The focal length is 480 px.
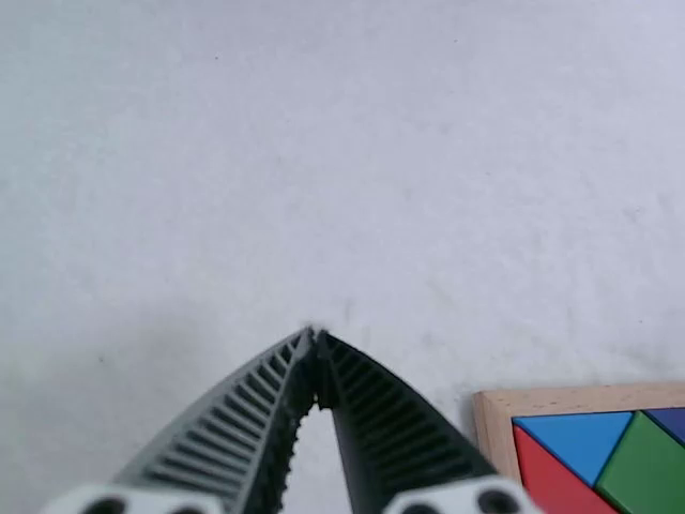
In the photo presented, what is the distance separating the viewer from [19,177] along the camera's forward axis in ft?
0.646

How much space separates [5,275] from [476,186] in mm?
195

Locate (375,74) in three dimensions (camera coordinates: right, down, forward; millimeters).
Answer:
(16, -93, 243)

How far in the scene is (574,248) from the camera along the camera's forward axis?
0.215m

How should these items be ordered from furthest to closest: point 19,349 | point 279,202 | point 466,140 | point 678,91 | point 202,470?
1. point 678,91
2. point 466,140
3. point 279,202
4. point 19,349
5. point 202,470

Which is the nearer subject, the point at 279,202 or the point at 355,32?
the point at 279,202

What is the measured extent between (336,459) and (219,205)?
110 millimetres

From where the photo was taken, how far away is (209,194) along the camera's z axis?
204 mm

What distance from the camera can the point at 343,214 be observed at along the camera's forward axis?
20.8 cm

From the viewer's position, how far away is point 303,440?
16.8 centimetres

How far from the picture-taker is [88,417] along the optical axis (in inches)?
6.45

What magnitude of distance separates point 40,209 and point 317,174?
0.112 m

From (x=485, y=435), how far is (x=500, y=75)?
180mm

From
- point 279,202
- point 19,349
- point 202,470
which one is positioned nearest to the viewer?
point 202,470

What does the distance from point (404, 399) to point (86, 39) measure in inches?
9.13

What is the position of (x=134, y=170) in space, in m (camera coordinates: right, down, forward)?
(-0.088, -0.037, 0.204)

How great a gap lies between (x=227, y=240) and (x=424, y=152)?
10.0 centimetres

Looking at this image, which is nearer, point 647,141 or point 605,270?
point 605,270

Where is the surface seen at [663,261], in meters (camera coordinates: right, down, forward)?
(0.144, 0.001, 0.217)

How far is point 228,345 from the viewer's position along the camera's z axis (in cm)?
17.9

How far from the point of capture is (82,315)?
0.582 feet

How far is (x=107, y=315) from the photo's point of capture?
0.585ft

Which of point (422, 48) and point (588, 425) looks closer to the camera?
point (588, 425)
